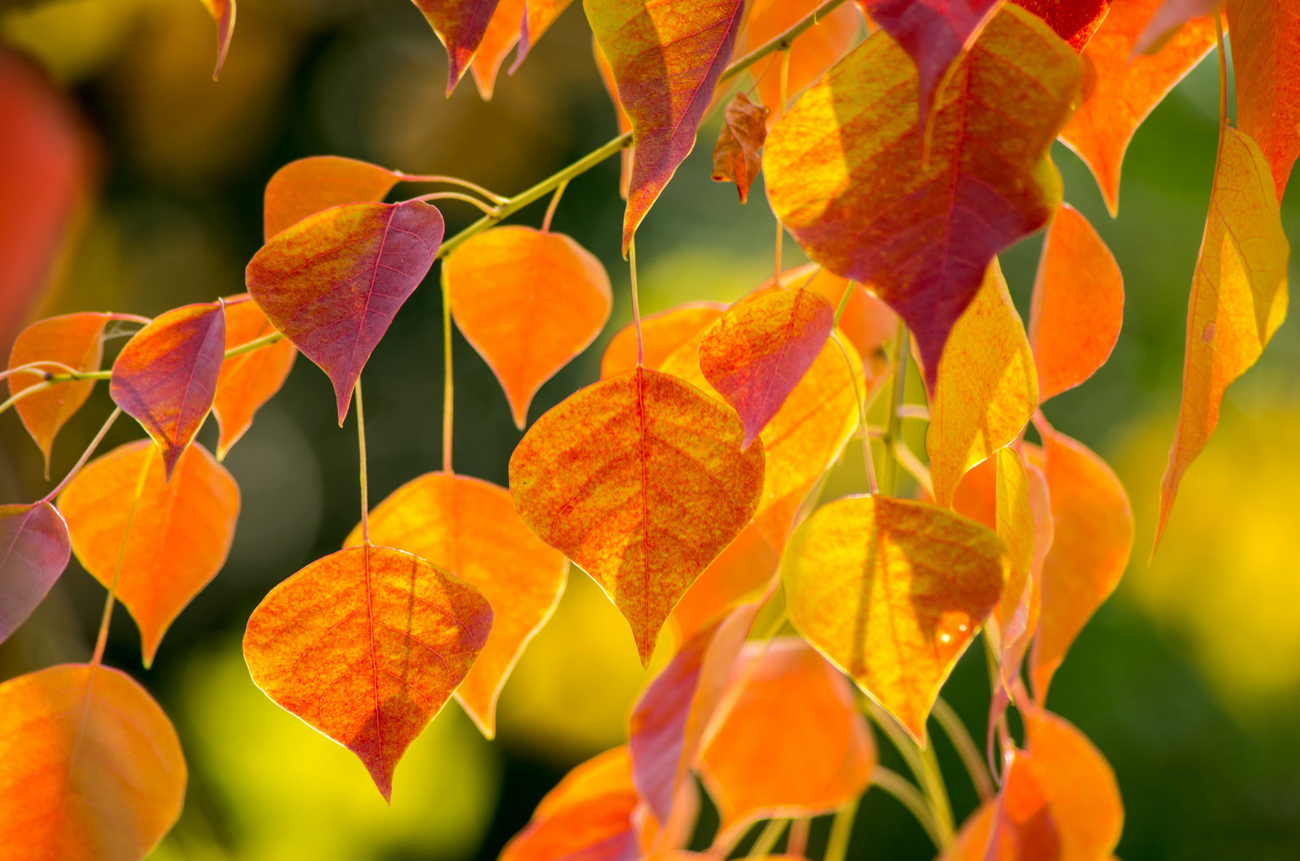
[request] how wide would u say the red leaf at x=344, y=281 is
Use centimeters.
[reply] 3.7 centimeters
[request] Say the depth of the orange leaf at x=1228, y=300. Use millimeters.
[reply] Its depth is about 307 millimeters.
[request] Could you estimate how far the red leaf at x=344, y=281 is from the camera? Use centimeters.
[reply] Its depth is about 29.3 centimeters.
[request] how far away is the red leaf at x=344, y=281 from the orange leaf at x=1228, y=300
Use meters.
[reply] It's about 0.183 meters.
